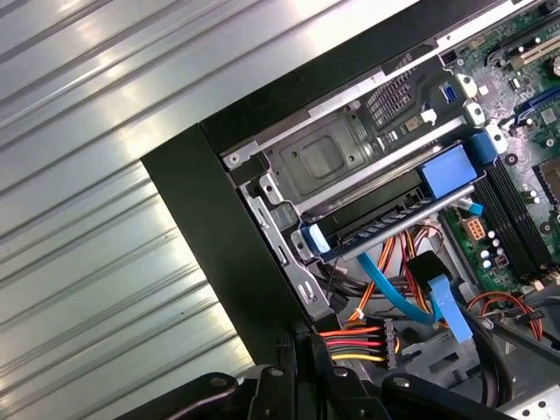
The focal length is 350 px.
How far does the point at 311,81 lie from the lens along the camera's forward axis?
0.174 m

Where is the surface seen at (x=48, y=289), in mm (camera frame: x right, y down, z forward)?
(-239, 77, 354)

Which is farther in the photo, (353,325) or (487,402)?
(487,402)

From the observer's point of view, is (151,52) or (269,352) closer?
(269,352)

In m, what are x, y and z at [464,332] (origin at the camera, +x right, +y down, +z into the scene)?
(0.082, 0.053, 0.153)

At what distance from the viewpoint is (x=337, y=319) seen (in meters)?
0.183

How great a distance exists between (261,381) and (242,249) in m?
0.084

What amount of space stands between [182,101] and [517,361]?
37.4 centimetres

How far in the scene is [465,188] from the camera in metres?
0.201

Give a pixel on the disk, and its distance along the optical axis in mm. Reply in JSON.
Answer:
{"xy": [385, 213], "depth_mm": 196}

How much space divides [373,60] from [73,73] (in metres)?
0.318

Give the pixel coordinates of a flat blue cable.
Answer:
(389, 290)

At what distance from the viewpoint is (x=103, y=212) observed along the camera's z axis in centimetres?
35.3

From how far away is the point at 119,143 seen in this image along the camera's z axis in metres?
0.352

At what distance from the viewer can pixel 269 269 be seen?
0.178 meters

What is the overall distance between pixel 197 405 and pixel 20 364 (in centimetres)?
37.6

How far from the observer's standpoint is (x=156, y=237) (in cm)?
35.4

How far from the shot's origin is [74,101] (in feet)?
1.148
